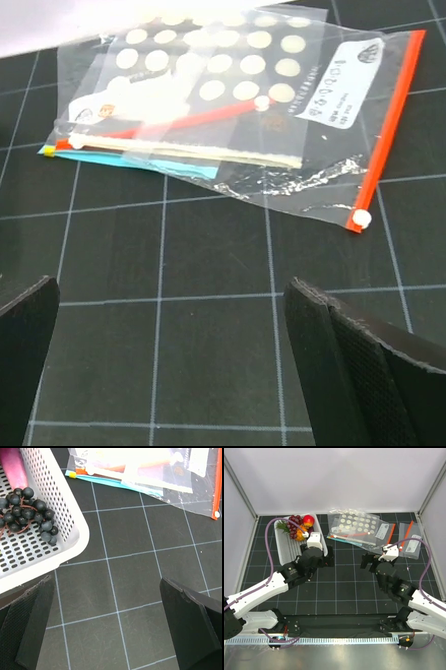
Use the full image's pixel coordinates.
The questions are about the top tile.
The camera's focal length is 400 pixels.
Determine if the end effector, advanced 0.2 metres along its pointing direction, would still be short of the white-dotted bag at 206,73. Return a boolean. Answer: true
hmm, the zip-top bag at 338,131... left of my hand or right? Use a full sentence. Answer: The zip-top bag at 338,131 lies to the gripper's right.
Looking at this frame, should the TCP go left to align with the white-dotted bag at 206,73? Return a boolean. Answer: false
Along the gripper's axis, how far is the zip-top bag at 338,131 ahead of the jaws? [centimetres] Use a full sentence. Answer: The gripper's remaining advance to be level with the zip-top bag at 338,131 is 27.2 centimetres.
